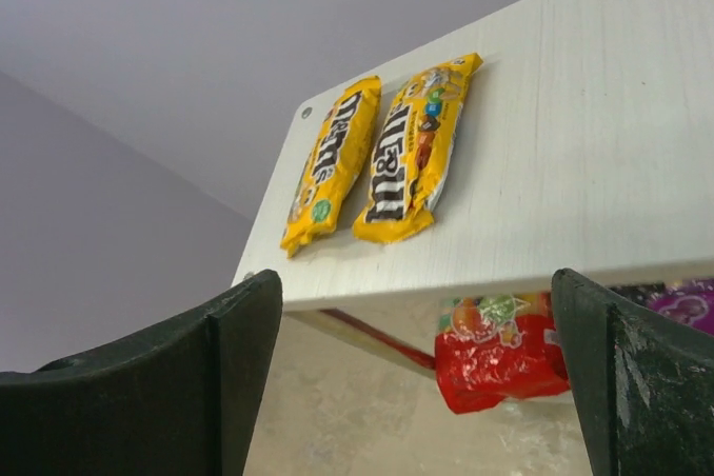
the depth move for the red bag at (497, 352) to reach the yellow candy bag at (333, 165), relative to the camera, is closer
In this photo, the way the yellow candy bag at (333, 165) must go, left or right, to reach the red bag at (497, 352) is right.
